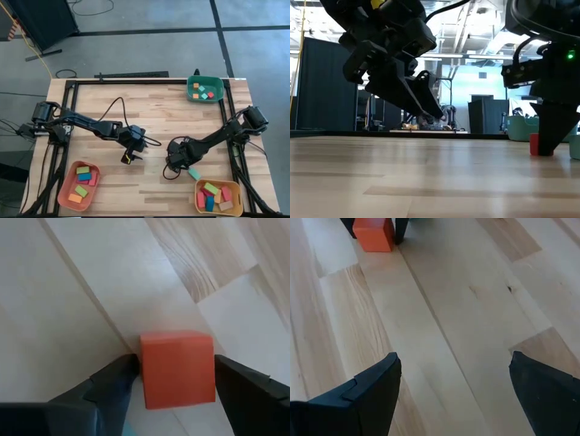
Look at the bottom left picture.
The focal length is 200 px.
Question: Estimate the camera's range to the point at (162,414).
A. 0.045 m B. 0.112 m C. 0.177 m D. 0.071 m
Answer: B

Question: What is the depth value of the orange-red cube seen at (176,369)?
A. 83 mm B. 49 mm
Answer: A

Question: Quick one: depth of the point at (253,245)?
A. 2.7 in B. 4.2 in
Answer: B

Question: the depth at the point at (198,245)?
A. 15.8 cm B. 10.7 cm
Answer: B

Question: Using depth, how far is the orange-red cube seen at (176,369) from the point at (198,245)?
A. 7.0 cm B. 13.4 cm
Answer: A

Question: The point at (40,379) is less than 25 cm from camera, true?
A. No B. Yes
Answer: B

